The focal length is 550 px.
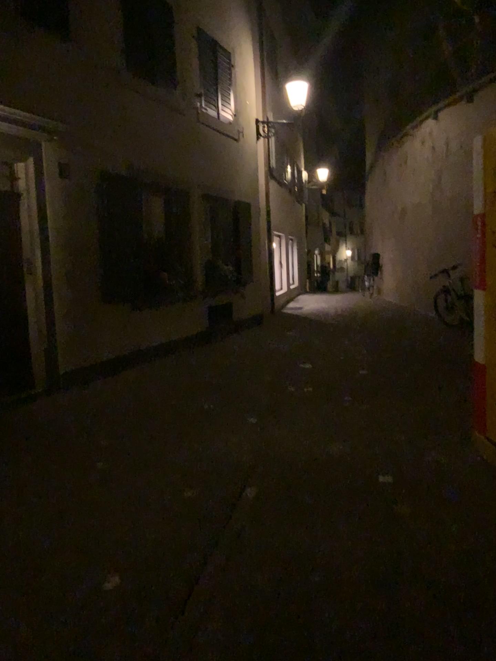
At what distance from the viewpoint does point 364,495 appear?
133 inches

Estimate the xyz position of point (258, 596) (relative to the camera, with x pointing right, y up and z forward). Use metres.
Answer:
(0.05, -1.21, 2.44)

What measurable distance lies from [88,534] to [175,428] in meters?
1.79

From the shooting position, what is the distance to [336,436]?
4.43m

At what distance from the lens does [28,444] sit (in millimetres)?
4395

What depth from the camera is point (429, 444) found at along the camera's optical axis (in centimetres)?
411

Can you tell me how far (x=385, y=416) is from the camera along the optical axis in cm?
475

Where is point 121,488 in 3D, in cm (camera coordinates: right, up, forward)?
(-81, -107, 356)

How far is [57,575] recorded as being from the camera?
260 centimetres

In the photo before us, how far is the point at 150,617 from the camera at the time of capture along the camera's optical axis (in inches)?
91.3

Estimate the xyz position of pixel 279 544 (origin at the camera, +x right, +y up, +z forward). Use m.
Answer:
(0.17, -1.16, 2.87)

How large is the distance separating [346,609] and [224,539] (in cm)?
85

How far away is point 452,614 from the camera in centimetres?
221

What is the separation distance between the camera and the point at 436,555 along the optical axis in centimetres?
267

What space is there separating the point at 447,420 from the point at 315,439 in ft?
3.59

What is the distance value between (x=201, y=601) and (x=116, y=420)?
8.78ft
